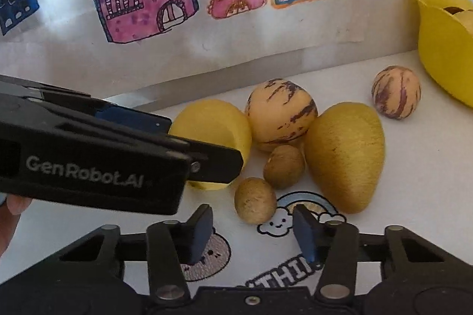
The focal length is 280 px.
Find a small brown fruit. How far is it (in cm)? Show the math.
Pixel: (284, 168)
Opposite edges: (268, 159), (301, 176)
Apparent size = √((301 − 268)² + (176 − 159)²) = 37 px
Actual size ≈ 2.4 cm
Depth = focal length × actual size / apparent size = 280 × 2.4 / 37 = 18.2 cm
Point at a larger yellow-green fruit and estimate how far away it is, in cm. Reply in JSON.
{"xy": [344, 143], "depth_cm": 15.7}
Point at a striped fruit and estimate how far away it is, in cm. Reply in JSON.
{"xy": [396, 87], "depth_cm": 21.9}
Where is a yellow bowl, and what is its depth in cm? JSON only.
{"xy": [459, 53], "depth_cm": 21.2}
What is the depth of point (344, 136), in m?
0.16
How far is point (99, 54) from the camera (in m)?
0.18
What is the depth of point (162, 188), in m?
0.08
